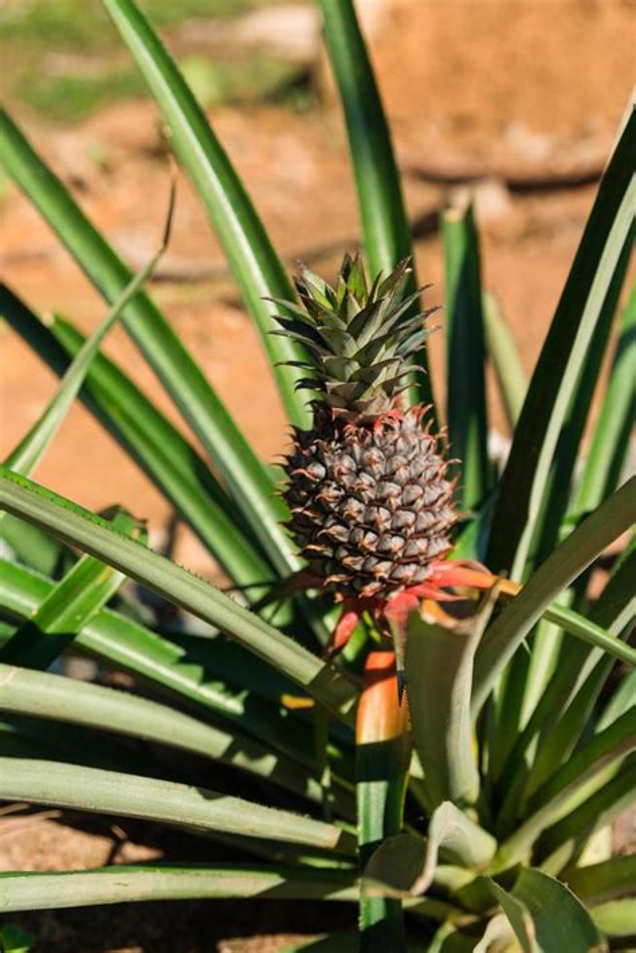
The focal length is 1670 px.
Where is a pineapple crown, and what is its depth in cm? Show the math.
Pixel: (354, 337)
Edge pixels: (345, 255), (366, 418)
Size in the image = √((366 - 345)² + (418 - 255)²) = 164 px
Actual size ≈ 8.1 cm
Depth = focal length · actual size / size in the image = 1670 · 8.1 / 164 = 82.5 cm
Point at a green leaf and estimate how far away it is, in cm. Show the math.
Pixel: (576, 423)
Edge pixels: (536, 563), (629, 235)
Size in the image = √((629 - 536)² + (563 - 235)²) = 341 px
Actual size ≈ 20.2 cm
Depth = focal length · actual size / size in the image = 1670 · 20.2 / 341 = 98.9 cm
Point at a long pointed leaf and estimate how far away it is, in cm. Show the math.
Pixel: (466, 357)
Edge pixels: (455, 210), (471, 508)
Size in the image = √((471 - 455)² + (508 - 210)²) = 298 px
Actual size ≈ 19.3 cm
Depth = focal length · actual size / size in the image = 1670 · 19.3 / 298 = 108.2 cm
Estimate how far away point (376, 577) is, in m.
0.852
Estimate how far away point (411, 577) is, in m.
0.859
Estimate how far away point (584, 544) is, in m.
0.730
